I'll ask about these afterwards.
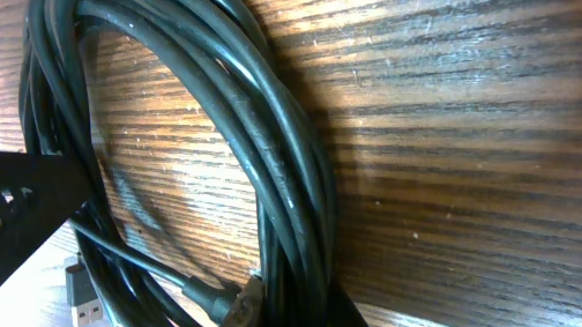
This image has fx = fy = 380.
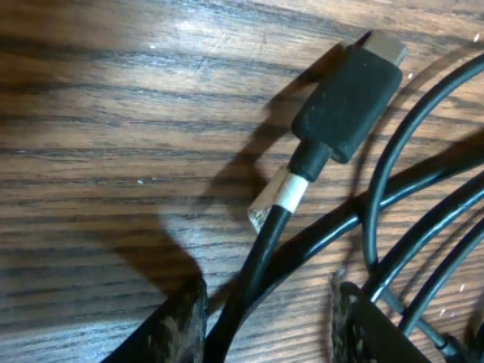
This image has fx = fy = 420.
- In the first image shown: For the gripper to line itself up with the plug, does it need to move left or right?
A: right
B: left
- B
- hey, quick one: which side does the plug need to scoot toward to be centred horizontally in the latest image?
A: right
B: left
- B
